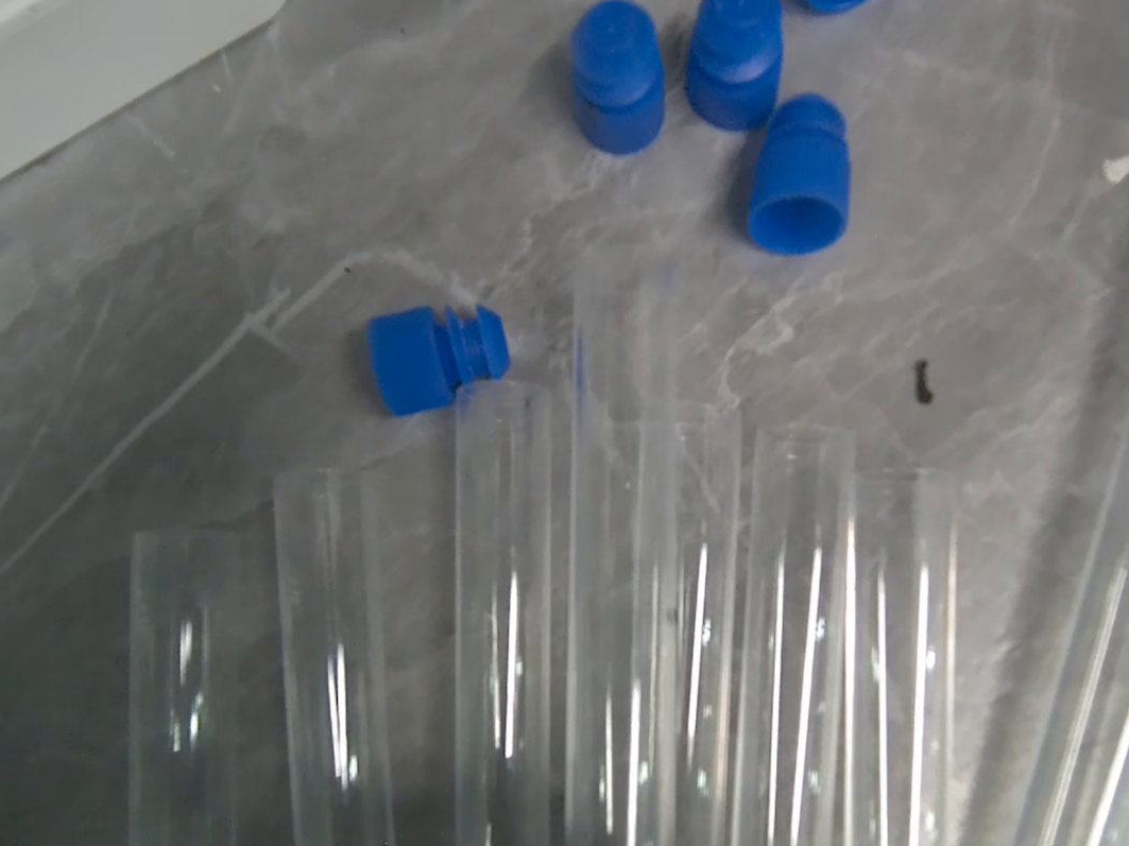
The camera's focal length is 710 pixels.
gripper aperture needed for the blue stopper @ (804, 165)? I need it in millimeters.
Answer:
15
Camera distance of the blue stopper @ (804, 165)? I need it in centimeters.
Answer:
11
